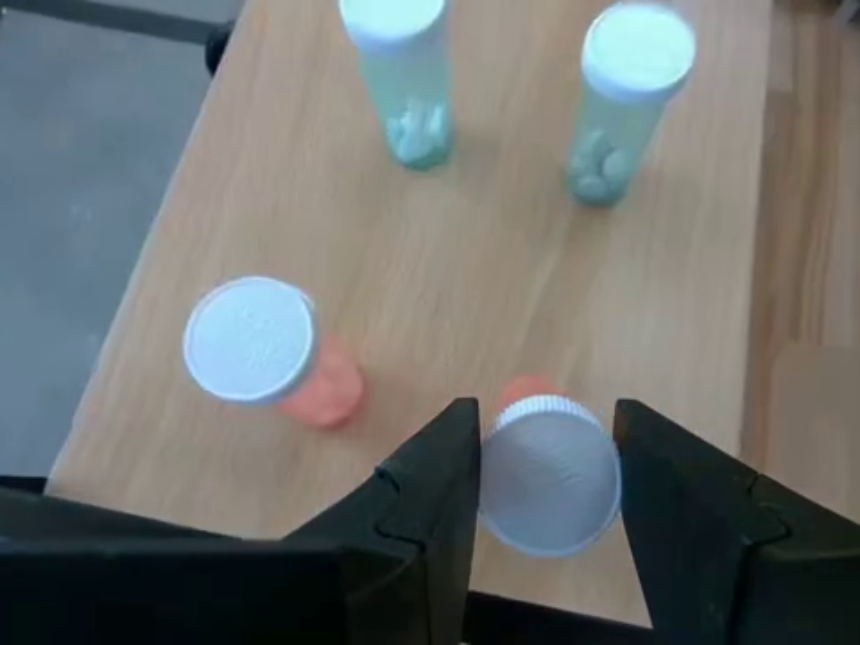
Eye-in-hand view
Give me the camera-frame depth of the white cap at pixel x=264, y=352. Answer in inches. 4.5 inches.
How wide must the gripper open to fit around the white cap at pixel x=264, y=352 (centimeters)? 2.6 centimeters.
